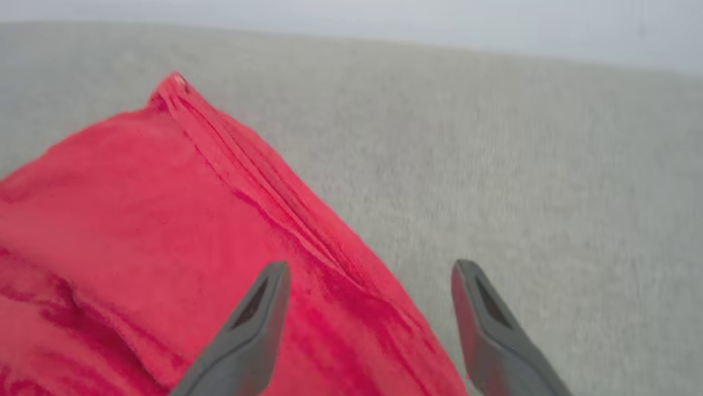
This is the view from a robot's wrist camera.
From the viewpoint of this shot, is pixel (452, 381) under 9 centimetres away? nope
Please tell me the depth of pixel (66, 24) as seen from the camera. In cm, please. 48.1 centimetres
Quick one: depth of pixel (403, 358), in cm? 18.8 centimetres
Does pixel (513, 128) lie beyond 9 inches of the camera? yep
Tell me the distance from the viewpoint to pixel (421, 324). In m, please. 0.199 metres
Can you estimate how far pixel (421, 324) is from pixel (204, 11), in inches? 22.4 inches
